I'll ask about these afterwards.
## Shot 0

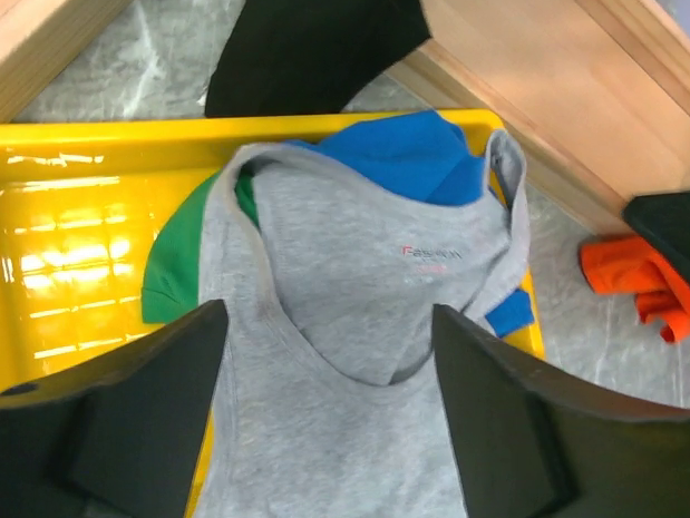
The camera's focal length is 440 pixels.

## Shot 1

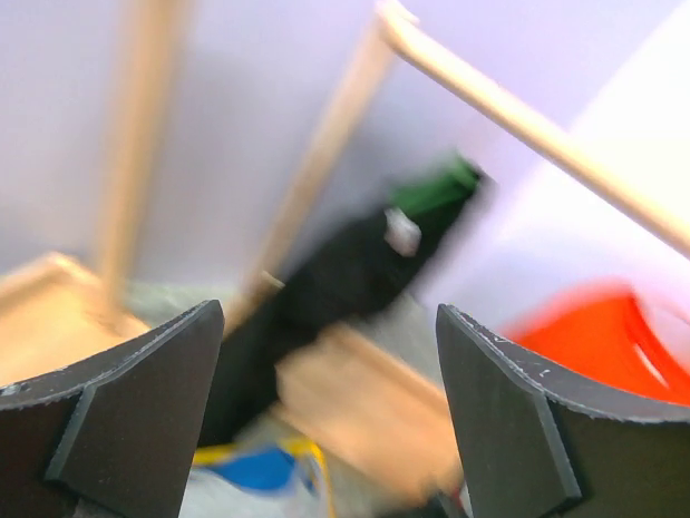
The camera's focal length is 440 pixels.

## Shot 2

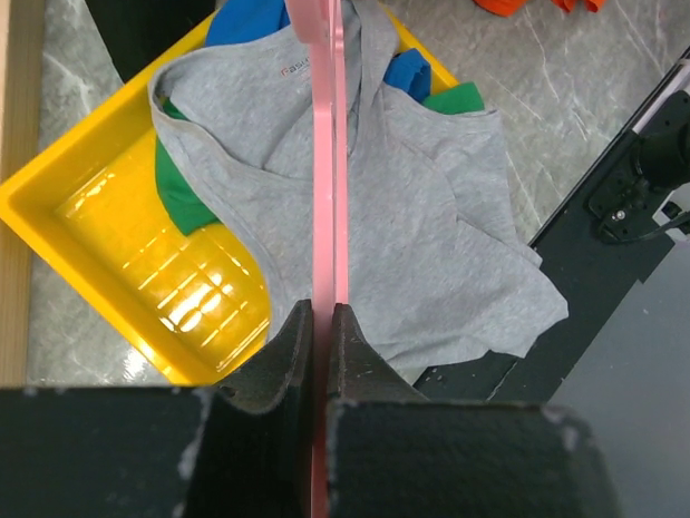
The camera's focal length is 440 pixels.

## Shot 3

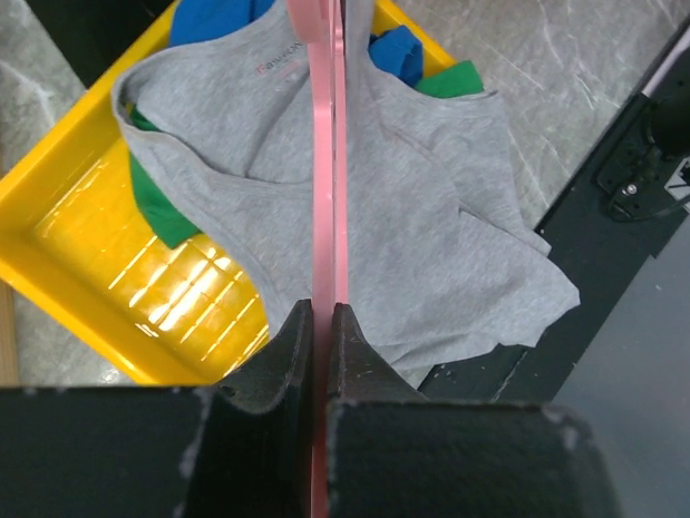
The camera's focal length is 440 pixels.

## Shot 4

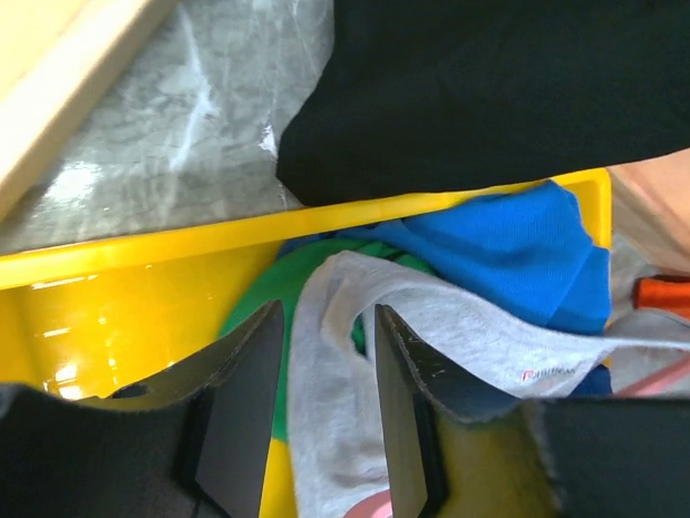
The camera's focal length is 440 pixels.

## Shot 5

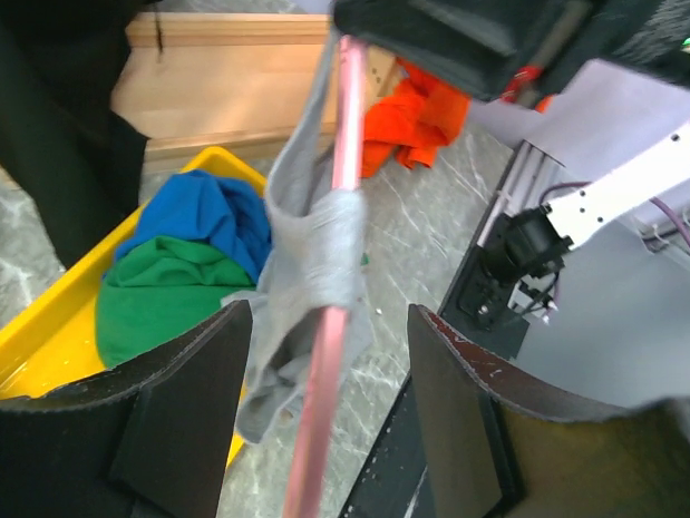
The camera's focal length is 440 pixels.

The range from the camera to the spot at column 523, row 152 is 799 millimeters.
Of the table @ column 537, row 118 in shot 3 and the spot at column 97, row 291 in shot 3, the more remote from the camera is the table @ column 537, row 118 in shot 3.
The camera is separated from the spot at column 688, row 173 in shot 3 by 465 millimeters.
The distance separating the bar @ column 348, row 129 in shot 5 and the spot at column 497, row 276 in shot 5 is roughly 514 millimeters.
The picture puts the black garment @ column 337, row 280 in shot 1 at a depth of 441 millimeters.
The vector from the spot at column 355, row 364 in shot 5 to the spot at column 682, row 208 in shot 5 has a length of 623 millimeters.
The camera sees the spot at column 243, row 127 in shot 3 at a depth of 324 millimeters.
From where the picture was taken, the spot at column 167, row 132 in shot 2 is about 360 millimeters away.
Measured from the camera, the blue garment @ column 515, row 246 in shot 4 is 232 millimeters away.
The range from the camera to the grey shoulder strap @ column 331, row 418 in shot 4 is 213 millimeters.
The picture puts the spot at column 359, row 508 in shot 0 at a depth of 274 millimeters.
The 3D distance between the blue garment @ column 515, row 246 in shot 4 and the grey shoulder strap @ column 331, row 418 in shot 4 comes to 131 millimeters.
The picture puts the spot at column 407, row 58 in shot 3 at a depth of 358 millimeters.
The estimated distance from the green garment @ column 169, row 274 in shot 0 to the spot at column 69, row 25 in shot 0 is 161 millimeters.
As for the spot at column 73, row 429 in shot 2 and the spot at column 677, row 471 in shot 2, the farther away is the spot at column 677, row 471 in shot 2.
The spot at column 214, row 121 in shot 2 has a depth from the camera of 352 millimeters.
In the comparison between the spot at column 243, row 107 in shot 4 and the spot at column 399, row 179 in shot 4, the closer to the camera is the spot at column 399, row 179 in shot 4.
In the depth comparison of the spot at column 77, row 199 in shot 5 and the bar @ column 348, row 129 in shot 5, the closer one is the bar @ column 348, row 129 in shot 5.
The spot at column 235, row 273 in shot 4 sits 251 millimeters from the camera.
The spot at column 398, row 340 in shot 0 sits 275 millimeters from the camera.
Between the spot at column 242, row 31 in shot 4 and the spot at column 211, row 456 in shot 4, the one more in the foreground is the spot at column 211, row 456 in shot 4.
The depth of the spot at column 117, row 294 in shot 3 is 388 millimeters.
